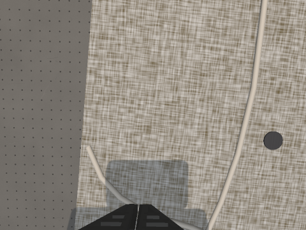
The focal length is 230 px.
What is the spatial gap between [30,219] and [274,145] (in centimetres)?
27.8

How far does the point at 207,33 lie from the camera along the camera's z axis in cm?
23.5

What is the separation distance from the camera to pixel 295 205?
0.837 ft

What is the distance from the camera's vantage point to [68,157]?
252mm

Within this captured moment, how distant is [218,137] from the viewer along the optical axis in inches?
9.73

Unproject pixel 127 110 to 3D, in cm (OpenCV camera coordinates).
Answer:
(-2.7, -0.4, 24.5)

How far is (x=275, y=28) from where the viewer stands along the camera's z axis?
0.234 m

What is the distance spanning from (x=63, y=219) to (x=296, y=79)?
292mm

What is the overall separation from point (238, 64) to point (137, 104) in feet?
0.367

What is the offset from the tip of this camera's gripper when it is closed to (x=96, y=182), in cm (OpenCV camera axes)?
(-5.3, 1.8, 11.6)

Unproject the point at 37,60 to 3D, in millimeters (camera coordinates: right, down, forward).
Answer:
(-119, -56, 241)

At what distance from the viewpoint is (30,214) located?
26.0cm

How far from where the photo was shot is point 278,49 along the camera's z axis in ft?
0.776

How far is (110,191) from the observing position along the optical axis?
0.836 ft

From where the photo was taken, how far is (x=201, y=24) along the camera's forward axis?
235mm

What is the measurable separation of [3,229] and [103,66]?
212 millimetres

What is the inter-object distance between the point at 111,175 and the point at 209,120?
12.0cm

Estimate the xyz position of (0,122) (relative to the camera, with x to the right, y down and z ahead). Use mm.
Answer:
(-161, 8, 248)

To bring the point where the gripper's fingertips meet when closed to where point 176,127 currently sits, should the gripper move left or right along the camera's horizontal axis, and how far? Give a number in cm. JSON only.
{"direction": "right", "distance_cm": 3.4}

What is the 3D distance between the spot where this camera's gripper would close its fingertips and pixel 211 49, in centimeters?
17.1

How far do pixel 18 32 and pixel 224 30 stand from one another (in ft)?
0.681
